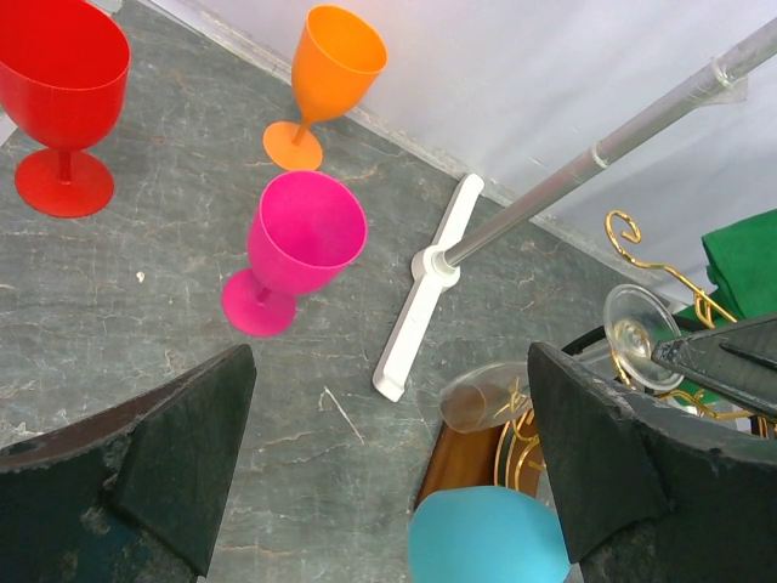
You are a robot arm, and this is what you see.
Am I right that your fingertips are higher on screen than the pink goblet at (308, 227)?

No

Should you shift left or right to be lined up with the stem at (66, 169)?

Left

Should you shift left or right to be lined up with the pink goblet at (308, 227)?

Left

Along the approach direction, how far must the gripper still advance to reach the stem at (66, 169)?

Around 26.6 centimetres

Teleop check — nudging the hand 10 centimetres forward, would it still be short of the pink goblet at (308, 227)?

Yes

